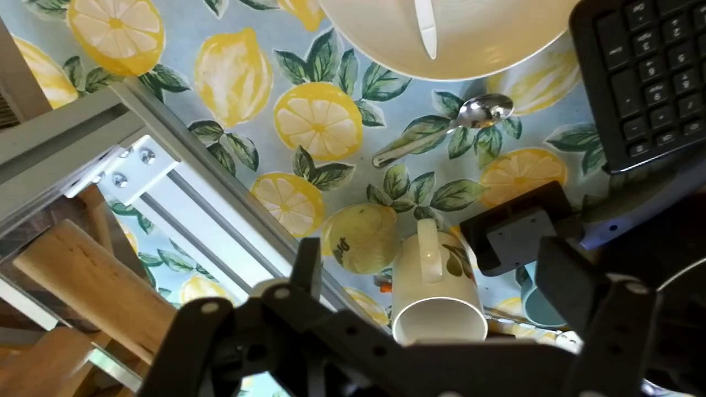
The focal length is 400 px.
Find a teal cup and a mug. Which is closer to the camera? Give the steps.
Teal cup: at (540, 312), depth: about 42.9 cm
Mug: at (437, 307), depth: about 38.9 cm
Comparison: 38.9 < 42.9
Answer: mug
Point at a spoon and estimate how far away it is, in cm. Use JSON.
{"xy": [486, 109], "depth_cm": 32.4}
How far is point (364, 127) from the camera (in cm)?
36.2
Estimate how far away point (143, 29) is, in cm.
33.6
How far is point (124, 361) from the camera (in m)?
0.28
